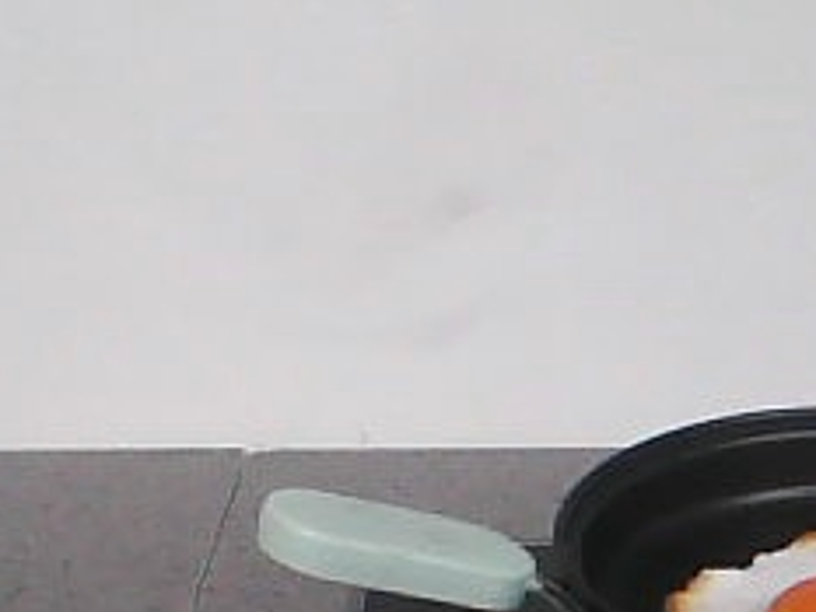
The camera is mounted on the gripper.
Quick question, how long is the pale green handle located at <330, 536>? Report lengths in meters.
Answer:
I'd guess 0.064 m.
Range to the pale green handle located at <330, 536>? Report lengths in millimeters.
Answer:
Around 377 mm.
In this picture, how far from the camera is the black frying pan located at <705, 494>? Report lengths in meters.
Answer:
It's roughly 0.493 m from the lens.
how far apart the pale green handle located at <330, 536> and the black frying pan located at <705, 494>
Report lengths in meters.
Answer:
Best guess: 0.155 m.
